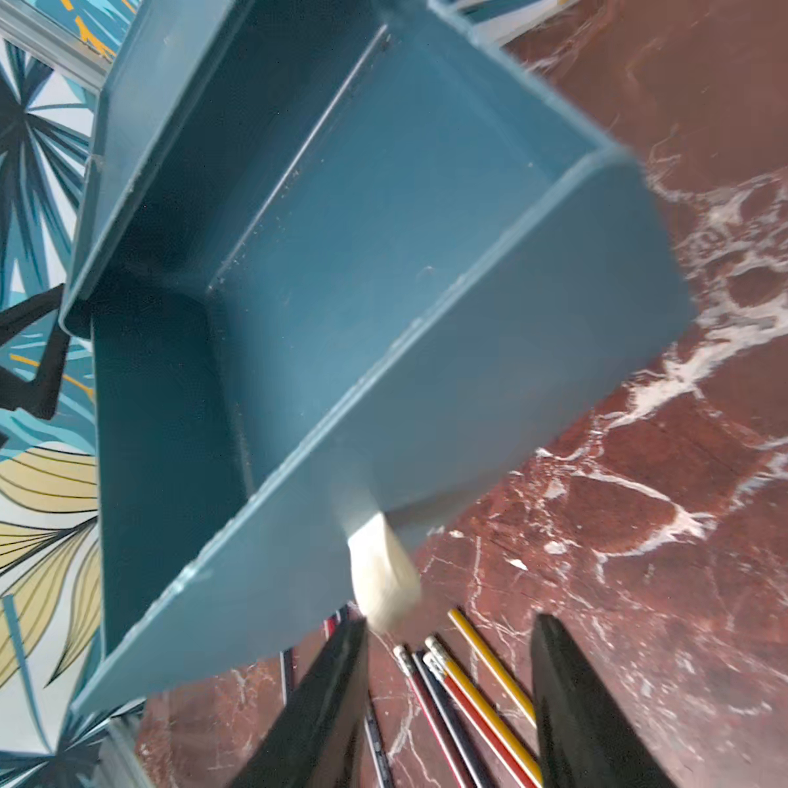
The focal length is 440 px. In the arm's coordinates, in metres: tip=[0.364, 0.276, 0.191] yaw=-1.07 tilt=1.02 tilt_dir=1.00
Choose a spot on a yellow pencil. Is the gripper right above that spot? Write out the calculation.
Yellow pencil: pixel (459, 619)
Spot straight below the gripper: (660, 609)
Offset right in the image ≈ -0.126 m
Offset up in the image ≈ -0.011 m
Image right, in the arm's axes = (cos(yaw), sin(yaw)) = (cos(-1.07), sin(-1.07)) = (0.480, -0.877)
Image up, in the arm's axes = (-sin(yaw), cos(yaw)) = (0.877, 0.480)
Move = offset right × image right + offset up × image up = -0.126 × (0.480, -0.877) + (-0.011) × (0.877, 0.480) = (-0.070, 0.105) m
Target = tip + move = (0.364, 0.276) + (-0.070, 0.105) = (0.294, 0.381) m
Length of the move = √((-0.070)² + 0.105²) = 0.126 m
Lined up (within 0.02 m)? 0.126 ≥ 0.02, so no
